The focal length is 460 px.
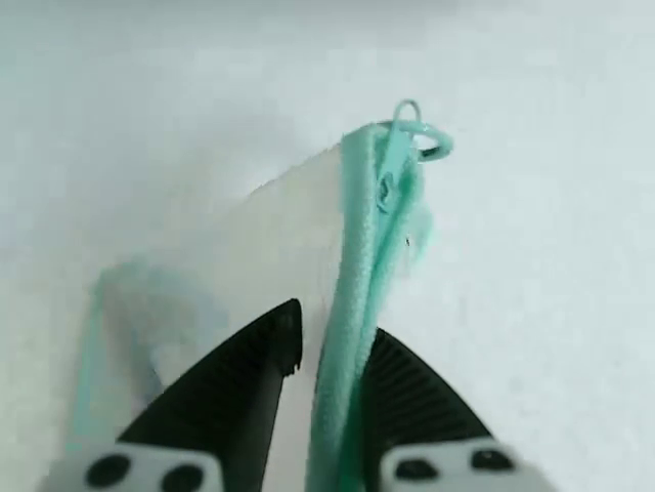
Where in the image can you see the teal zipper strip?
(374,227)

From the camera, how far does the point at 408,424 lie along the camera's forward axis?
0.09m

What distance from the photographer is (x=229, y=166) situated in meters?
0.26

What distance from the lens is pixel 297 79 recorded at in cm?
25.8

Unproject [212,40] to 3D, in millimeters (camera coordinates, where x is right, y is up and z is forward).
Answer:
(-72, 117, 263)

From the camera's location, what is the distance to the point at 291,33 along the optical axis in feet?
0.85

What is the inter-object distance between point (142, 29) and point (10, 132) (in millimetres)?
98

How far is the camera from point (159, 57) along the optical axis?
265mm

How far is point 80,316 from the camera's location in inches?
10.25

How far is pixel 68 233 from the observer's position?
0.863ft

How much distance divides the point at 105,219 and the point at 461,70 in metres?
0.21

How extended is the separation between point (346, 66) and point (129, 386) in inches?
8.44

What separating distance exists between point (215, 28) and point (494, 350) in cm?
23.5

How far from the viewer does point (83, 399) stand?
10.18 inches

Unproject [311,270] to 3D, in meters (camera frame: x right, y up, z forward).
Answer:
(-0.014, -0.012, 0.236)
